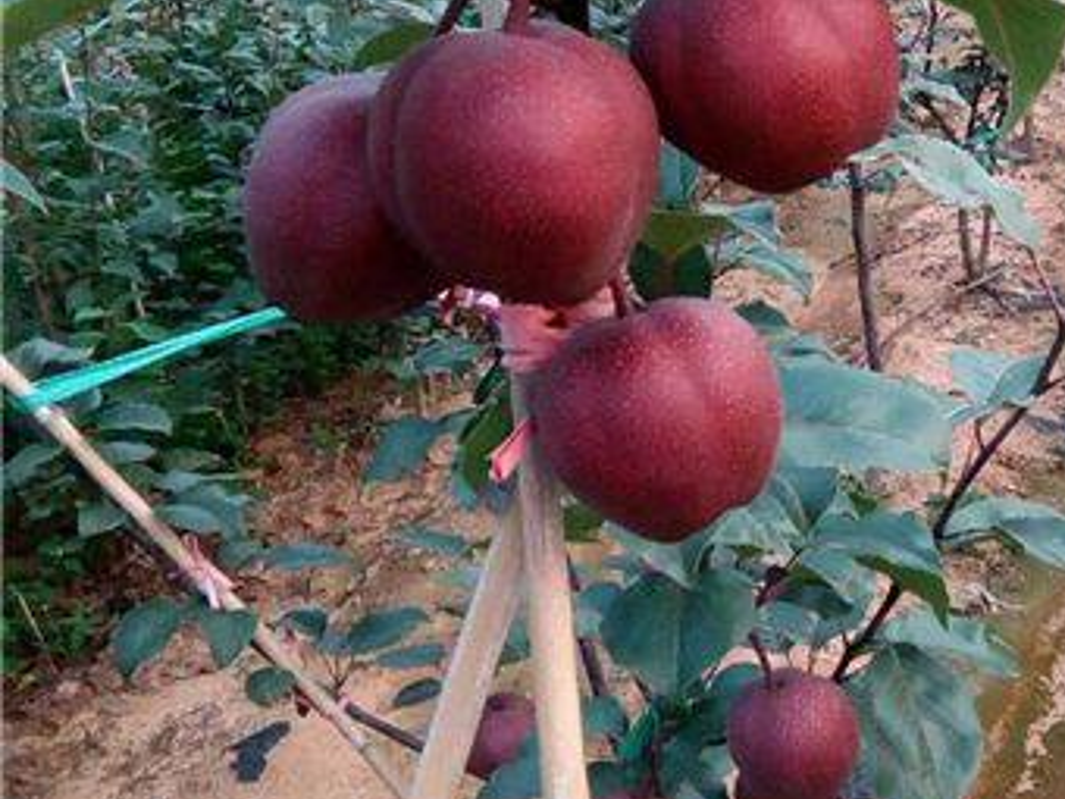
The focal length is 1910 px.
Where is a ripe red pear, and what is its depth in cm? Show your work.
Pixel: (518, 158)
Endpoints: (383, 89), (640, 224)
Apparent size = √((640 - 383)² + (224 - 89)²) = 290 px
True size ≈ 7.8 cm
Distance = focal length · true size / apparent size = 1910 · 7.8 / 290 = 51.4 cm
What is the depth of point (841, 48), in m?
0.545
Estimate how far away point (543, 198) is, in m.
0.508
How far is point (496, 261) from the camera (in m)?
0.518
